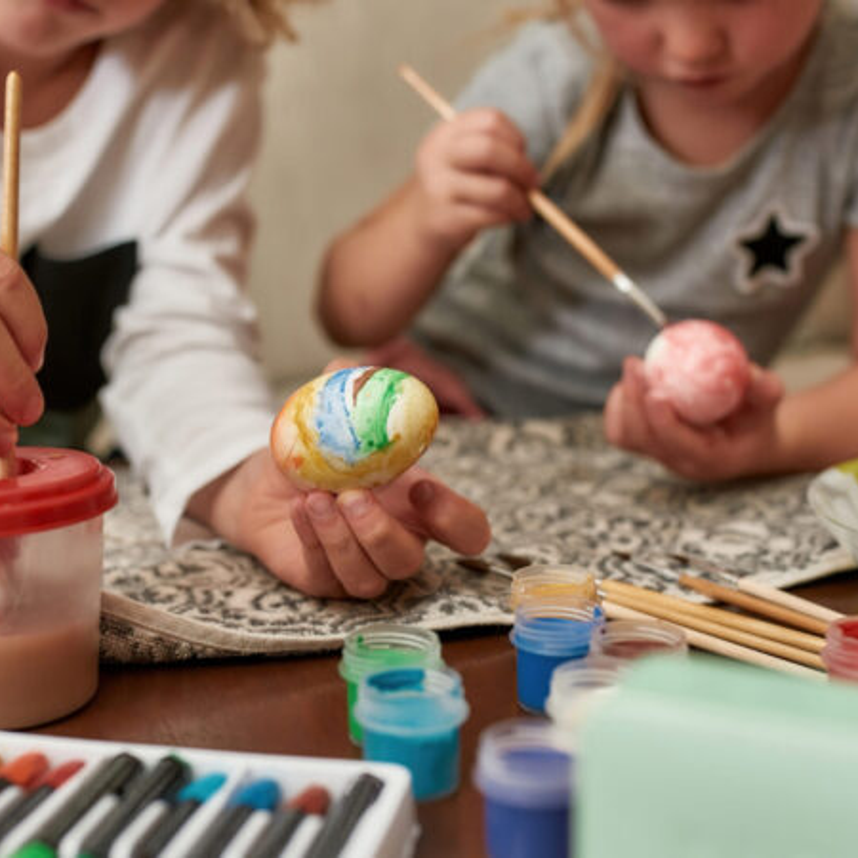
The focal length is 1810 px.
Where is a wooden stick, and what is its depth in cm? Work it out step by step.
Location: (8, 212)
Edges: (0, 479), (12, 71)
Span in pixels = sqrt((12 - 0)^2 + (479 - 71)^2) = 408 px
Physical span: about 13.2 cm
Depth = focal length * physical span / span in pixels = 1810 * 13.2 / 408 = 58.6 cm
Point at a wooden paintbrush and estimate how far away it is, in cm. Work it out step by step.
Location: (553, 216)
Edges: (401, 65), (664, 323)
Span in pixels = sqrt((664 - 401)^2 + (323 - 65)^2) = 368 px
Physical span: about 17.1 cm
Depth = focal length * physical span / span in pixels = 1810 * 17.1 / 368 = 84.1 cm
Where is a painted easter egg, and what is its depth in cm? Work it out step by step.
Location: (353, 428)
Edges: (271, 452), (437, 403)
Span in pixels = sqrt((437 - 271)^2 + (452 - 403)^2) = 173 px
Physical span: about 5.9 cm
Depth = focal length * physical span / span in pixels = 1810 * 5.9 / 173 = 61.7 cm
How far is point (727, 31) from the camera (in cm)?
80.7
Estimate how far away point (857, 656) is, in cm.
55.2
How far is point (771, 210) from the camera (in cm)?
94.6
